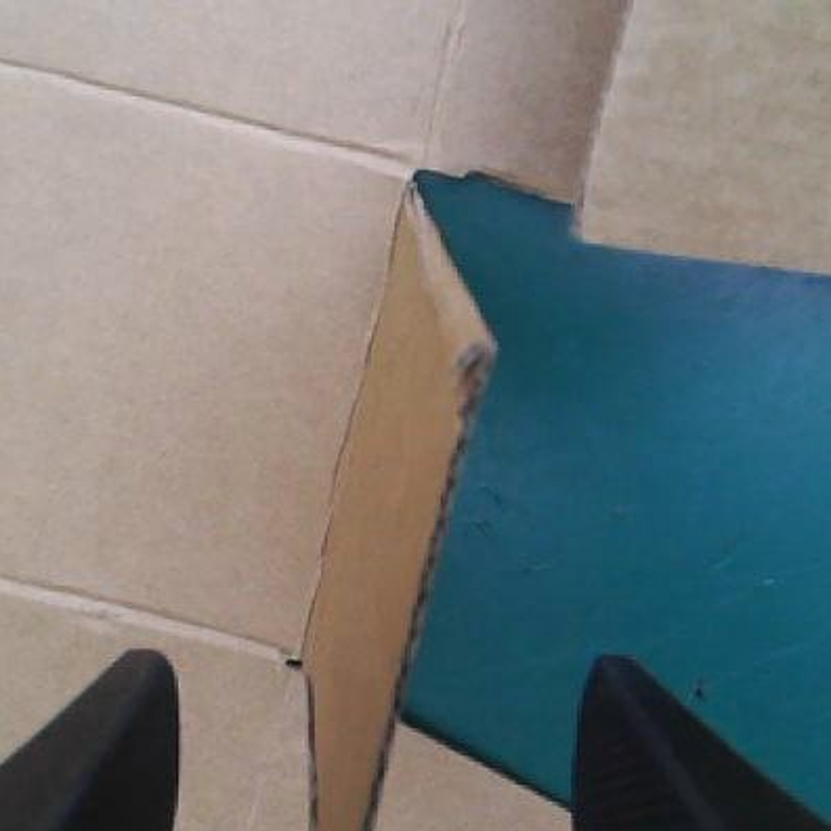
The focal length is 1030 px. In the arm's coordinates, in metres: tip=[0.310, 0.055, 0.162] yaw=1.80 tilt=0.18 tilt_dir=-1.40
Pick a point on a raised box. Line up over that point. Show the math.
Raised box: pixel (13, 378)
Spot straight below the gripper: (447, 478)
Offset right in the picture ~ -0.085 m
Offset up in the picture ~ 0.016 m
Picture right, in the arm's axes = (cos(yaw), sin(yaw)) = (cos(1.80), sin(1.80)) = (-0.227, 0.974)
Picture up, in the arm's axes = (-sin(yaw), cos(yaw)) = (-0.974, -0.227)
Move = offset right * picture right + offset up * picture up = -0.085 * (-0.227, 0.974) + 0.016 * (-0.974, -0.227) = (0.004, -0.086) m
New position = tip + move = (0.310, 0.055) + (0.004, -0.086) = (0.314, -0.031) m
Distance to move = sqrt(0.004**2 + (-0.086)**2) = 0.086 m
Lined up before moving (within 0.02 m)? 0.086 >= 0.02, so no
